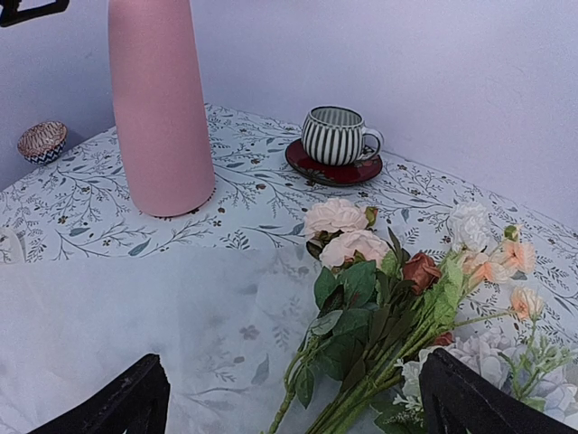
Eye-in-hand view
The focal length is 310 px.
With respect to the grey striped mug, the pink vase is positioned to the left in the frame.
toward the grey striped mug, the camera-relative depth direction for the pink vase: farther
